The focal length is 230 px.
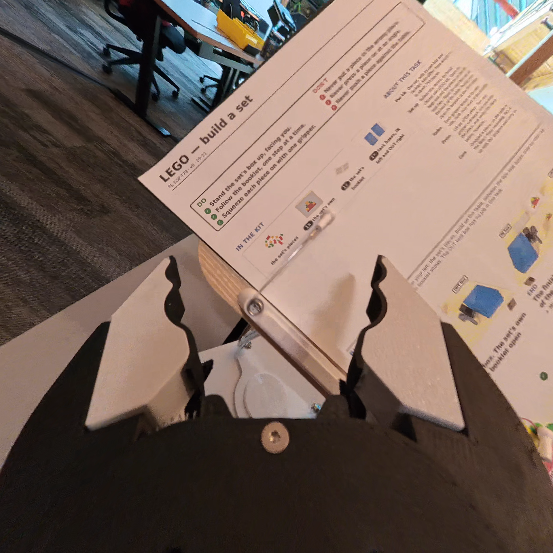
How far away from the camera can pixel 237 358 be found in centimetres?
31.5

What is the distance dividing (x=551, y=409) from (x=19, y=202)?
5.410ft

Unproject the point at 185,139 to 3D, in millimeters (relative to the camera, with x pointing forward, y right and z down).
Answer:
(177, -70, -105)

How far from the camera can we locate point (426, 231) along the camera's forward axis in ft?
0.602

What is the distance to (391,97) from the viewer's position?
19.1cm

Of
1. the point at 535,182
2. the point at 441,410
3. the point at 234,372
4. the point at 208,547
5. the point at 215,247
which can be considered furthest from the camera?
the point at 234,372

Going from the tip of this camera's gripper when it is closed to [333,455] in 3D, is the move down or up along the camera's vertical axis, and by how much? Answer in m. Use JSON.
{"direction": "down", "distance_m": 0.051}

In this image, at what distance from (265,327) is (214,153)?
0.449 ft

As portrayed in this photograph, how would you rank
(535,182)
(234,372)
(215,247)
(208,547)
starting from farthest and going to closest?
(234,372)
(535,182)
(215,247)
(208,547)

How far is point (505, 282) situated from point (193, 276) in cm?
35.5

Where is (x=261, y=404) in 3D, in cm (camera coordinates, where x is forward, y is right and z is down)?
(29.5, -1.9, 16.3)

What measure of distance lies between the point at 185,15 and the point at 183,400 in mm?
2300

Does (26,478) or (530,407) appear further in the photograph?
(530,407)

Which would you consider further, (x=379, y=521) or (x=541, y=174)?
(x=541, y=174)

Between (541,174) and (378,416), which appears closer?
(378,416)

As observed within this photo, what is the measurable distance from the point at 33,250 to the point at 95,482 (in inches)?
52.22

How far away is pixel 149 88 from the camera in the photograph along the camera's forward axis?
1.788m

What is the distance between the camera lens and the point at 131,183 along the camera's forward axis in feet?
4.745

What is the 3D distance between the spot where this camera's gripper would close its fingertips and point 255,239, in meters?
0.031

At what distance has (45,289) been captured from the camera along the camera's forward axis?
0.892 metres

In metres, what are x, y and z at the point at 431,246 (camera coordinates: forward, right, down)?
(0.183, 0.122, -0.024)

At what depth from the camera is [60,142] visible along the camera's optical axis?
133.3 cm

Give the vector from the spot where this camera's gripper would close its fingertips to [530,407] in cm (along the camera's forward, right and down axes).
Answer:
(2.6, 19.4, 11.6)

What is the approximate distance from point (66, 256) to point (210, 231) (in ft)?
3.918

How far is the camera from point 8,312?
0.798 m

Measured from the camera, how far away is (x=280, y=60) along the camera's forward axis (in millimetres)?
188

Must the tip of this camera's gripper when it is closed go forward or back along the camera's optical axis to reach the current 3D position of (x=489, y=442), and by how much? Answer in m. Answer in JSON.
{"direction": "back", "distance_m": 0.100}
